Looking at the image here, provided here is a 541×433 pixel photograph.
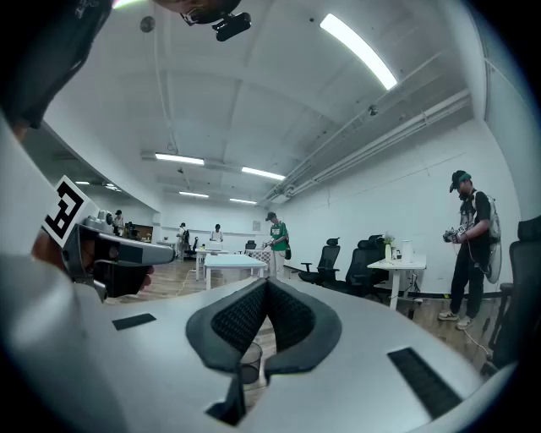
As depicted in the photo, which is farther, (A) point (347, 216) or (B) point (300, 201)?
(B) point (300, 201)

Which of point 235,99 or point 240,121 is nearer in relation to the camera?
point 235,99

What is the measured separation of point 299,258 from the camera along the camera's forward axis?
4.439m

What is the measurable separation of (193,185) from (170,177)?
1.037m

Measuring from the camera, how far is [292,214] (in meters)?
5.295

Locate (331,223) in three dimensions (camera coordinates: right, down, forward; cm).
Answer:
(176.9, 28.3, 332.9)

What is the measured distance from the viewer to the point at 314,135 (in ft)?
9.723

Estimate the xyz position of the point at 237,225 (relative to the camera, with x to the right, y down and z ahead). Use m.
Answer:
(-1.624, 0.622, 6.566)

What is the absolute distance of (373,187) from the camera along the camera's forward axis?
2.281m

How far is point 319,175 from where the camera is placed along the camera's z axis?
3124mm

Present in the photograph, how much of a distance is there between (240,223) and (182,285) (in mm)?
4556

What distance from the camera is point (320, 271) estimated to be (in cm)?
231.5

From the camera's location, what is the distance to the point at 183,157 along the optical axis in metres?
2.463

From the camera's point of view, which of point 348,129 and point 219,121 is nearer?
point 348,129

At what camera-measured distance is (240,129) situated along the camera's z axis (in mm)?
2839

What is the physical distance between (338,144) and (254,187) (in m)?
3.721

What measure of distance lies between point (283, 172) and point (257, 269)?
366.3 centimetres

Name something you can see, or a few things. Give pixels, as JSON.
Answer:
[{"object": "trash can", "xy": [251, 364]}]
